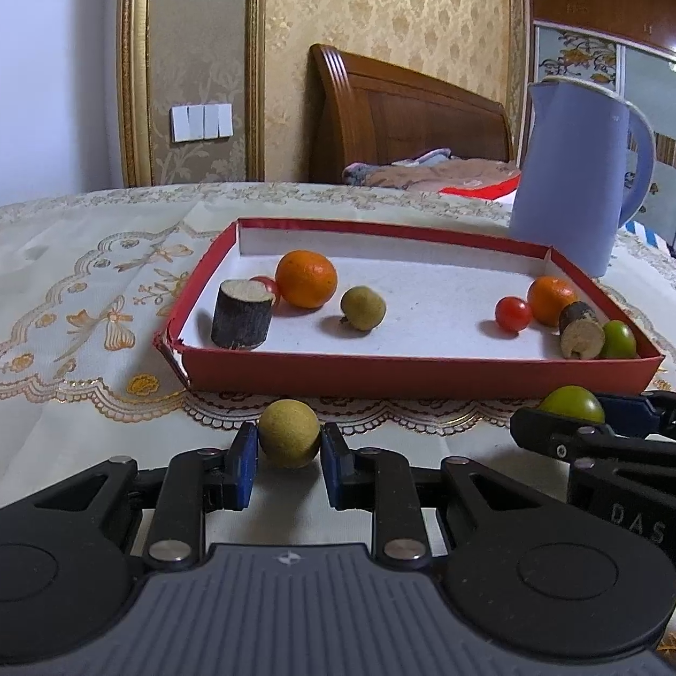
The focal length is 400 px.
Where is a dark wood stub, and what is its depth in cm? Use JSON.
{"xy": [242, 315], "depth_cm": 22.7}
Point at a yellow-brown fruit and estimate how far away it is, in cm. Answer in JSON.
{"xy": [363, 308], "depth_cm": 24.8}
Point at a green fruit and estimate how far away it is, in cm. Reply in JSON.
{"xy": [620, 339], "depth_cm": 21.4}
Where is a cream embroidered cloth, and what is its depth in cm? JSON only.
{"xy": [25, 313], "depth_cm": 27.6}
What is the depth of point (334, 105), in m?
1.09
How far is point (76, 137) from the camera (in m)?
0.77
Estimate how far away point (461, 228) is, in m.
0.47
